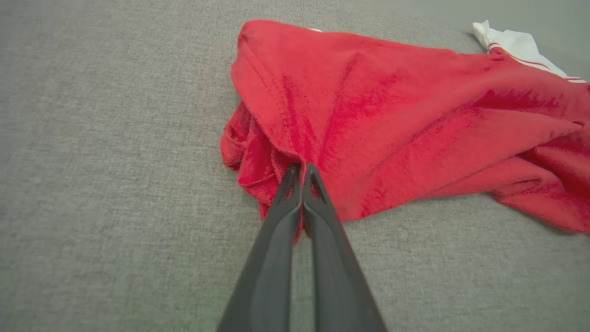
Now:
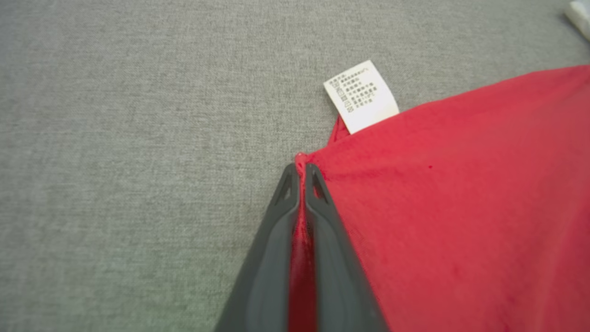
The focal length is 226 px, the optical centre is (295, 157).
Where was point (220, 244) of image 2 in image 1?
[171, 124]
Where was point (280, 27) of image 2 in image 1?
[242, 14]
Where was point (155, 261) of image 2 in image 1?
[123, 128]
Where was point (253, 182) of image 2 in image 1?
[202, 94]
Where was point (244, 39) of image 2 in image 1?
[214, 17]
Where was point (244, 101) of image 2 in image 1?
[206, 50]
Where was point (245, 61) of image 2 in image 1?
[212, 29]
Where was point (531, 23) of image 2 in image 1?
[437, 36]
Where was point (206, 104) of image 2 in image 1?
[179, 49]
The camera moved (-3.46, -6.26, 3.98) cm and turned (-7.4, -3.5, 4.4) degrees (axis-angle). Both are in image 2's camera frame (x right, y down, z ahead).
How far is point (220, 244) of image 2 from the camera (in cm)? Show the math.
Match in image 1: (171, 124)
Lens distortion: small
Corrected for the turn = (171, 124) rotated by (7.4, 3.5, -4.4) degrees = (182, 104)
Parallax in y = 104 - 244 = -140 px
Pixels from centre = 104 - 157 = -53 px
Depth = (focal length * move down - pixels from centre * move ahead) / parallax = (226 * (-6.26) - (-53) * 3.98) / (-140) = (-1414.76 - (-210.94)) / (-140) = -1203.82 / (-140) = 8.6 cm
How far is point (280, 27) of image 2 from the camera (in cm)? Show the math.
Match in image 1: (242, 14)
Lens distortion: small
Corrected for the turn = (242, 14) rotated by (7.4, 3.5, -4.4) degrees = (239, -24)
Parallax in y = -24 - 27 = -51 px
Pixels from centre = -24 - 157 = -181 px
Depth = (focal length * move down - pixels from centre * move ahead) / parallax = (226 * (-6.26) - (-181) * 3.98) / (-51) = (-1414.76 - (-720.38)) / (-51) = -694.38 / (-51) = 13.6 cm
